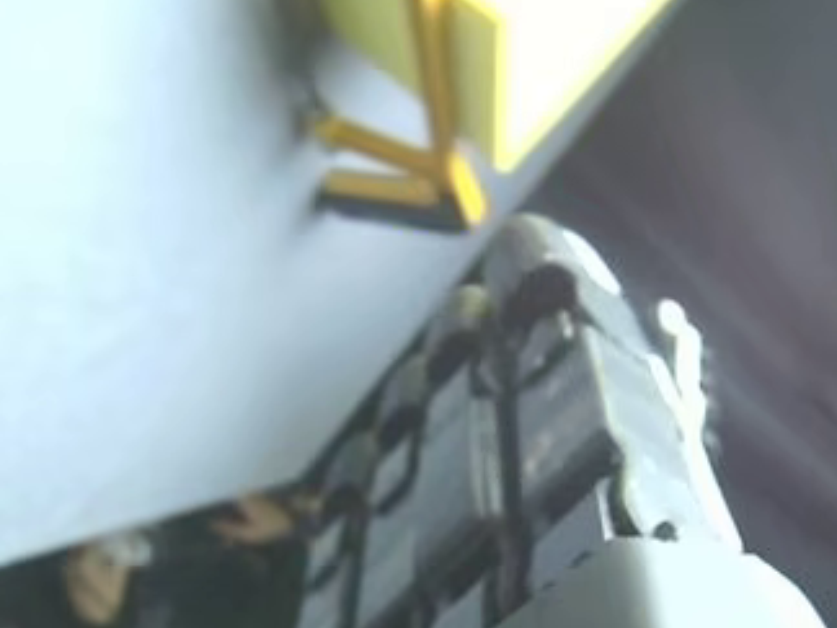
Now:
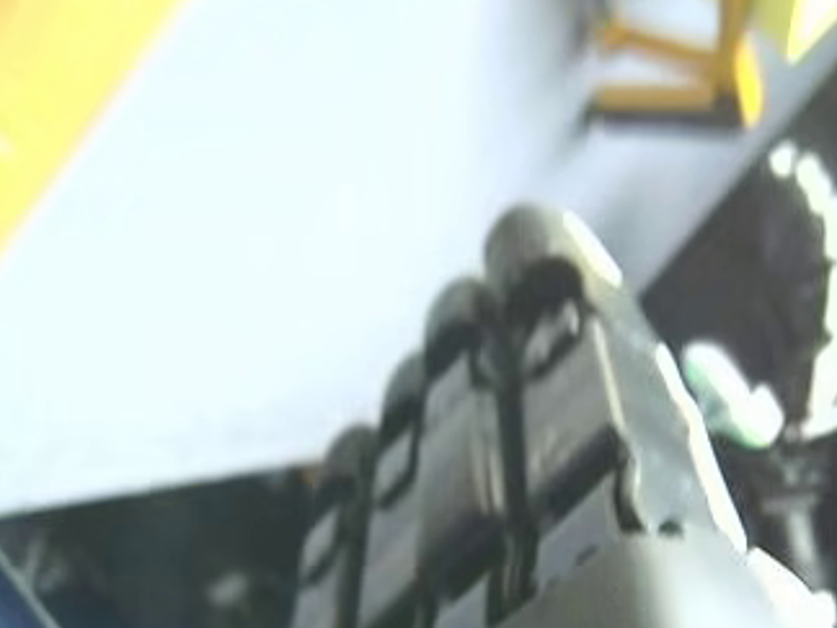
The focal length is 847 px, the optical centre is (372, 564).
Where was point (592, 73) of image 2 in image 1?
[317, 162]
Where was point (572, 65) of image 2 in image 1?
[294, 153]
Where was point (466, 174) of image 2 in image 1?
[187, 264]
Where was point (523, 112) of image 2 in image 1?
[244, 201]
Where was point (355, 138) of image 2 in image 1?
[41, 241]
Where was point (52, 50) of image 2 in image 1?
out of view
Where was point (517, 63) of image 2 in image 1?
[230, 155]
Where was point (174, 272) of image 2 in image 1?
out of view
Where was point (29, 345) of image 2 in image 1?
out of view
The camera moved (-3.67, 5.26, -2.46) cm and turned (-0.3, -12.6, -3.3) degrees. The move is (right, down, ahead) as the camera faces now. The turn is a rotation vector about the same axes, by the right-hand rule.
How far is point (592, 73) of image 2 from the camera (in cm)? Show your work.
In image 1: (317, 162)
Lens distortion: small
Without the rotation = (317, 162) rotated by (0.3, 12.6, 3.3) degrees = (528, 154)
Parallax in y = 154 - 73 = 81 px
Pixels from centre = 154 - 564 = -410 px
Depth = (focal length * move down - pixels from centre * move ahead) / parallax = (847 * 5.26 - (-410) * (-2.46)) / 81 = (4455.22 - 1008.6) / 81 = 3446.62 / 81 = 42.6 cm
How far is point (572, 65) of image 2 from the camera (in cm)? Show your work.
In image 1: (294, 153)
Lens distortion: small
Without the rotation = (294, 153) rotated by (0.3, 12.6, 3.3) degrees = (505, 146)
Parallax in y = 146 - 65 = 81 px
Pixels from centre = 146 - 564 = -418 px
Depth = (focal length * move down - pixels from centre * move ahead) / parallax = (847 * 5.26 - (-418) * (-2.46)) / 81 = (4455.22 - 1028.28) / 81 = 3426.94 / 81 = 42.3 cm
